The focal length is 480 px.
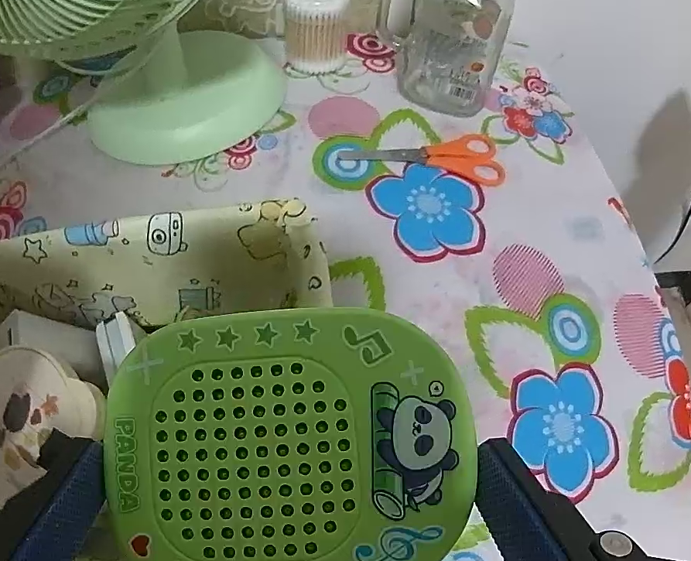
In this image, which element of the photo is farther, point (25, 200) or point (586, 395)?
point (25, 200)

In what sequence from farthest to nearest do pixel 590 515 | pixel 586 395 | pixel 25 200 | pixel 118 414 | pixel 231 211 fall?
pixel 25 200, pixel 586 395, pixel 590 515, pixel 231 211, pixel 118 414

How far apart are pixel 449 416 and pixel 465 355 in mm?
171

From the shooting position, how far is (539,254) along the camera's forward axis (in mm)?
315

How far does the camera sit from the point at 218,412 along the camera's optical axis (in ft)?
0.350

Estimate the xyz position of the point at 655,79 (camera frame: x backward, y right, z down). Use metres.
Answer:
(-0.525, 0.443, -0.287)

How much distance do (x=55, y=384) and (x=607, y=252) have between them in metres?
0.358

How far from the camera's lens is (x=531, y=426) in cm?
25.4

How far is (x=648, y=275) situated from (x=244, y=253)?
0.301m

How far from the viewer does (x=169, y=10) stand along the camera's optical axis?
0.724 ft

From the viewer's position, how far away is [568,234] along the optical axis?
32.7cm

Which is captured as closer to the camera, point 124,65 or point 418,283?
point 418,283

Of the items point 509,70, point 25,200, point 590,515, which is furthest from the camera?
point 509,70

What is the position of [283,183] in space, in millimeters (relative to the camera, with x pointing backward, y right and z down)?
(-331, -43, -69)

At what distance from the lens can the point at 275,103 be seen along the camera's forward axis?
0.368 meters

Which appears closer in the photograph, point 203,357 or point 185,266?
point 203,357

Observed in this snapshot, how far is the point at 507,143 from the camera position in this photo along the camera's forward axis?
1.213 feet

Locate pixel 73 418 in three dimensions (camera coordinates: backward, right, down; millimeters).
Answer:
(-158, -105, 53)

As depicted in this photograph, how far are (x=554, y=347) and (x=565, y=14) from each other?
0.404 meters

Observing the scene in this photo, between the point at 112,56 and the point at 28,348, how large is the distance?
368 millimetres

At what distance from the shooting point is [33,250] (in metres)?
0.185

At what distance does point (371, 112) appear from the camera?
1.232 ft

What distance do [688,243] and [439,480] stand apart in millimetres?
1238
